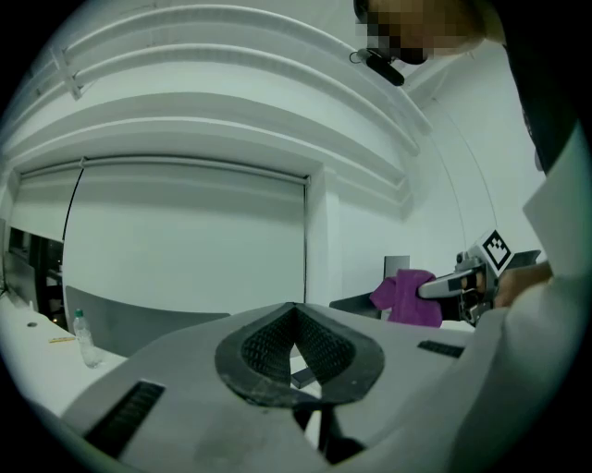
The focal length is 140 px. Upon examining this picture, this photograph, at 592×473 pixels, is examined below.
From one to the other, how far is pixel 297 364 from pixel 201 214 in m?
0.871

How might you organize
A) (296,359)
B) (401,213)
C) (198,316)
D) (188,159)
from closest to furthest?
1. (198,316)
2. (296,359)
3. (188,159)
4. (401,213)

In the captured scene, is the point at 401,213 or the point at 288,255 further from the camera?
the point at 401,213

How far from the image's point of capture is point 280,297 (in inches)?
31.06

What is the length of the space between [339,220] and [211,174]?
80.7cm

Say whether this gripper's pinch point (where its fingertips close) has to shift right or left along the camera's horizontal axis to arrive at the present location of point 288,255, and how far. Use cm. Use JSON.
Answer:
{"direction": "left", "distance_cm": 5.2}

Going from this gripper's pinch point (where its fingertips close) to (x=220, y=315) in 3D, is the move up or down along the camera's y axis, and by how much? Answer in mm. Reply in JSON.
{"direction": "down", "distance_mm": 233}

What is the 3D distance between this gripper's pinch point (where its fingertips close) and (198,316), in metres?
0.498

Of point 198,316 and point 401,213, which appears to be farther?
point 401,213

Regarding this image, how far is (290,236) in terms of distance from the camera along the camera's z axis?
2.881 feet

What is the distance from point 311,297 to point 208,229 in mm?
709

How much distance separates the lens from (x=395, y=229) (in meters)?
1.117

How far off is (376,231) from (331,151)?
0.689 m

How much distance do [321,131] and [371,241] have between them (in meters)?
0.833

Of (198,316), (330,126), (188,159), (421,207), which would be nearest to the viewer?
(198,316)

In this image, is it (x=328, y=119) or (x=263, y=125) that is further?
(x=328, y=119)

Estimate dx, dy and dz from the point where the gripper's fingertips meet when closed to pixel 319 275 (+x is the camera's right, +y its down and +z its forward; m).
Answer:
(0.129, 0.177, 0.650)

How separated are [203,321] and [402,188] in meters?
1.861

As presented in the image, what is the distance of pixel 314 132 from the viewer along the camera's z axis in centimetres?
79.0

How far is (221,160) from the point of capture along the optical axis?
740 millimetres

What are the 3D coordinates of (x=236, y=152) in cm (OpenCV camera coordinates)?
(-34.0, -47.5, 70.2)

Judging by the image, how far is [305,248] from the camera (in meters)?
0.906

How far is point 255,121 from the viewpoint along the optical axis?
67.6cm

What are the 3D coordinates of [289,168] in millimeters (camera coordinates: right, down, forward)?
(-41, -445, 879)

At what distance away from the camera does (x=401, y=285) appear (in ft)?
0.679

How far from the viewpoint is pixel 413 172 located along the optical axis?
1127 mm

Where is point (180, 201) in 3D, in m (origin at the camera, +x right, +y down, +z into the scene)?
(-0.630, -0.183, 0.632)
